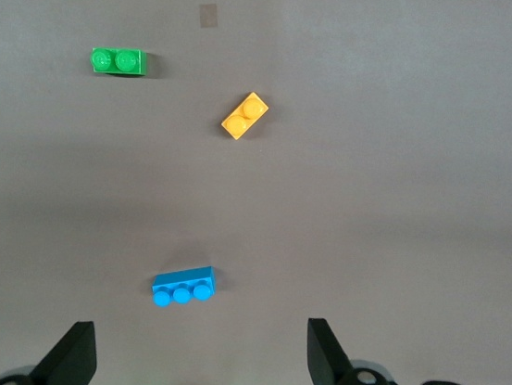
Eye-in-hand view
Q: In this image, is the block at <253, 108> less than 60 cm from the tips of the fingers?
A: Yes.
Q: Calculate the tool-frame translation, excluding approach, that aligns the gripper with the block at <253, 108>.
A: 4.6 cm to the right, 14.5 cm up.
